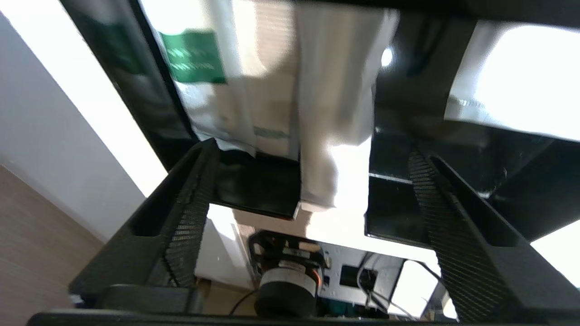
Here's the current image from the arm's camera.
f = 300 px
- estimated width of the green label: 0.025 metres
